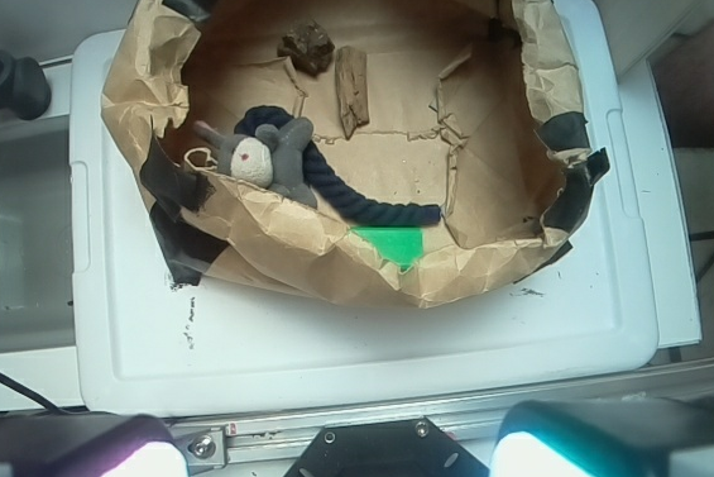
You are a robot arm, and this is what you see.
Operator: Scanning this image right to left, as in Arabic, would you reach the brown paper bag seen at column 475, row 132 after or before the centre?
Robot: before
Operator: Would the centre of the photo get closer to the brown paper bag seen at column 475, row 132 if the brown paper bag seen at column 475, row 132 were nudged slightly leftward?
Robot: yes
